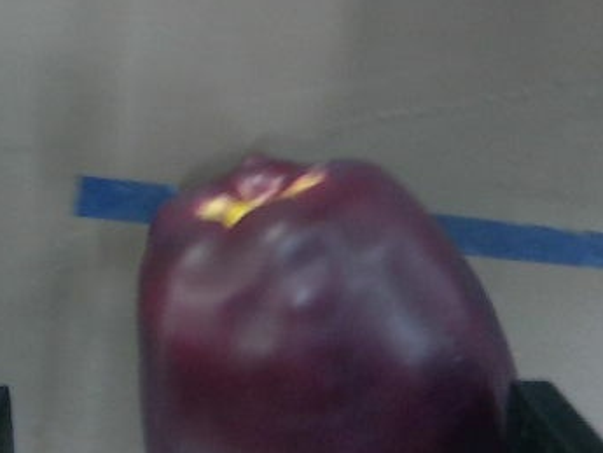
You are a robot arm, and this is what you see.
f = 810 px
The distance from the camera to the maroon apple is 16 centimeters.
